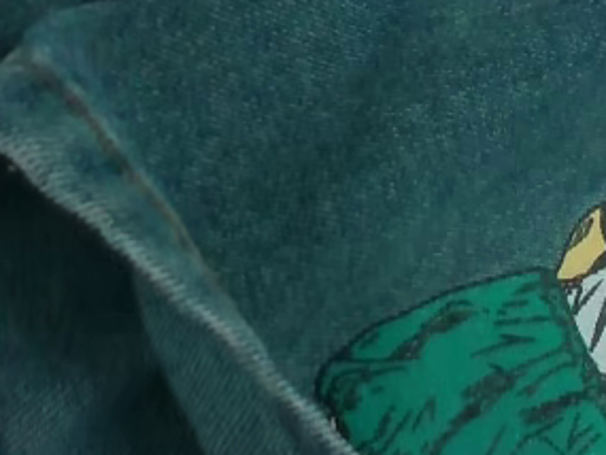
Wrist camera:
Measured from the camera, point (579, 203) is 24.3 cm away.
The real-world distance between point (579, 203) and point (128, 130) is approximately 9.0 cm.
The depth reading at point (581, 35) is 23.1 cm.
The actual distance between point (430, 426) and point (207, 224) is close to 5.1 cm.
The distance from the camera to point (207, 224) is 20.4 cm.
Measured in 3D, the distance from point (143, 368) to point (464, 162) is 6.9 cm.
